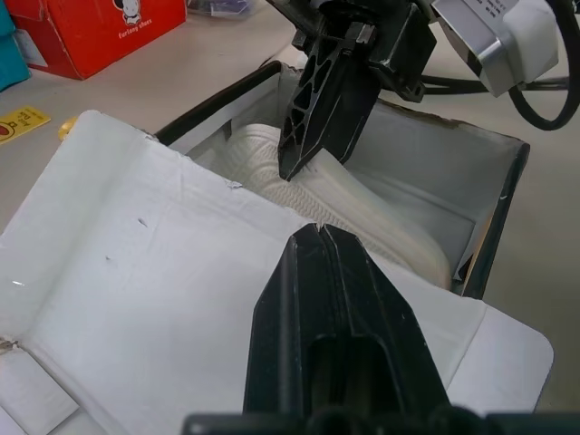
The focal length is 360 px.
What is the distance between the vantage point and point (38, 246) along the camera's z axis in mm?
156

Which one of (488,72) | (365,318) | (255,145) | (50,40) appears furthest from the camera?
(50,40)

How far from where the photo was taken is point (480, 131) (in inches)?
7.53

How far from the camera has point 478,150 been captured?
0.646ft

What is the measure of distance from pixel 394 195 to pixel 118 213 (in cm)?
16.2

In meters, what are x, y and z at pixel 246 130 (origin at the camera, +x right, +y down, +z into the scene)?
(-0.025, -0.050, 0.205)

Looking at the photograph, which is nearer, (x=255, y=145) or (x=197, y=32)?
(x=255, y=145)

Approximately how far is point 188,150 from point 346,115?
0.084 m

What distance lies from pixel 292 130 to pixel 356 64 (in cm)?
4.3

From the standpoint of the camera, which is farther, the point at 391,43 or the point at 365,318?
the point at 391,43

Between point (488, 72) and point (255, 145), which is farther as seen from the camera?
point (255, 145)

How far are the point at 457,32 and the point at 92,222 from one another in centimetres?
17.2

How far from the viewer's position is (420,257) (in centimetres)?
16.5

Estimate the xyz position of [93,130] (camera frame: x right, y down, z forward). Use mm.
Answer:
(-88, -39, 159)

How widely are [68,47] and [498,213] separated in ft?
1.276

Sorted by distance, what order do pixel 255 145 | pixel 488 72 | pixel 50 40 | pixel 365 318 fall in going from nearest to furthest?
pixel 365 318 < pixel 488 72 < pixel 255 145 < pixel 50 40

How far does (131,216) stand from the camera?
15.5cm

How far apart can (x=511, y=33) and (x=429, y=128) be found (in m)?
0.074

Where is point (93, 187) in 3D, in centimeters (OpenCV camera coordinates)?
(-8.8, -1.4, 16.0)

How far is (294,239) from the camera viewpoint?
0.083 meters

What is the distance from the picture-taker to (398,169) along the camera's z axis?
0.750 feet

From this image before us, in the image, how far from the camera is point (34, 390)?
0.147m

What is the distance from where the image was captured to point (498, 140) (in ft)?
0.634
